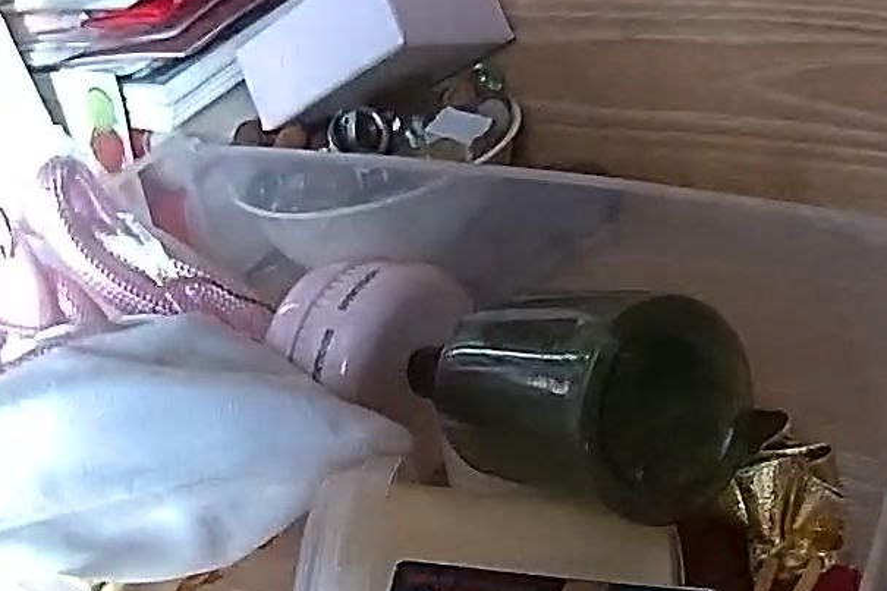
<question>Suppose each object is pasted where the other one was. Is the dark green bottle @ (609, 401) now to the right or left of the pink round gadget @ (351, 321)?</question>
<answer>Left</answer>
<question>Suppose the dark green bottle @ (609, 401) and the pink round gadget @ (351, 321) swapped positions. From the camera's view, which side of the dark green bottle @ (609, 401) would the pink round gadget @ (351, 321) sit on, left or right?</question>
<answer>Right</answer>
